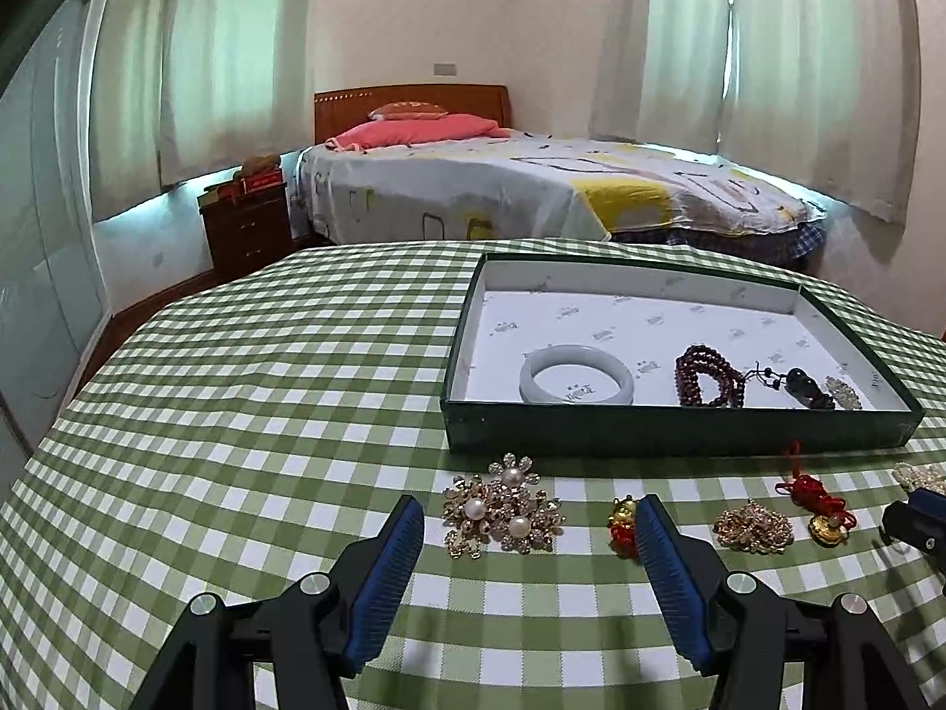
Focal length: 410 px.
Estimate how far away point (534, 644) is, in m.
0.132
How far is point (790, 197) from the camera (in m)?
1.232
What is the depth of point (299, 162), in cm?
168.1
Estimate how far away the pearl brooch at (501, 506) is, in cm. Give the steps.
Real size ≈ 3.9 cm
Edges: (498, 462), (506, 551)
Size in the image = sqrt((506 - 498)^2 + (551 - 462)^2) = 89 px
Depth = focal length * real size / size in the image = 410 * 3.9 / 89 = 18.0 cm
